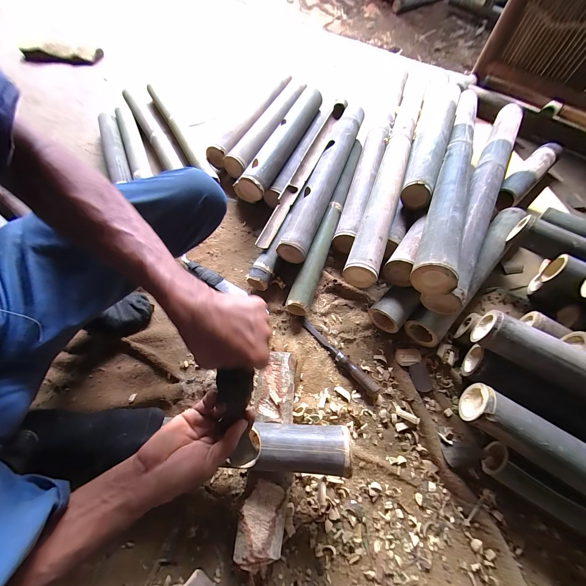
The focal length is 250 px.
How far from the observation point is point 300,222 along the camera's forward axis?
2.016 ft

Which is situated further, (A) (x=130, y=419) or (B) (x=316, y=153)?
(B) (x=316, y=153)

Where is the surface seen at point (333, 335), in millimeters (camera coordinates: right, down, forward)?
(97, 102, 595)

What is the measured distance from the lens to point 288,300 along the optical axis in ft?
1.91

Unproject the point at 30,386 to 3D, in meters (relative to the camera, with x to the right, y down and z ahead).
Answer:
(-0.362, 0.129, 0.346)

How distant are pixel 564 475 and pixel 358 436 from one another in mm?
310

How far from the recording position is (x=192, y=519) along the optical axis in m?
0.44

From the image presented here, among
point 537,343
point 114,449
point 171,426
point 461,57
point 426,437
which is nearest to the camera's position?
point 171,426

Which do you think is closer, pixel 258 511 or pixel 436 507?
pixel 258 511

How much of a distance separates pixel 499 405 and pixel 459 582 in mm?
296

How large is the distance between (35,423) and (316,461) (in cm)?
41.6

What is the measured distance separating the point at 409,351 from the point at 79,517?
586 millimetres

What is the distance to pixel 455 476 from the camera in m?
0.46

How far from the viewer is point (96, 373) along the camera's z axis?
1.808ft

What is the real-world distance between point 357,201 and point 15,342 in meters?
0.72

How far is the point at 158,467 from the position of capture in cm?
28.6

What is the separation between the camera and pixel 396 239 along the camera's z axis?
0.63 meters

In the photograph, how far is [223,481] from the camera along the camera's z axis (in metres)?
0.47

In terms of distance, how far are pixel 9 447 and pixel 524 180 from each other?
3.938 ft

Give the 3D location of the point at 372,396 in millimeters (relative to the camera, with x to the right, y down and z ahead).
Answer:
(170, 220, 533)

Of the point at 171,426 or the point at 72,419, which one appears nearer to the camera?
the point at 171,426

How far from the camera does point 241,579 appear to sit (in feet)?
1.34

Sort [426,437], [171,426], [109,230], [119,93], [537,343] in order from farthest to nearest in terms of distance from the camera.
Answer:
1. [119,93]
2. [426,437]
3. [537,343]
4. [171,426]
5. [109,230]
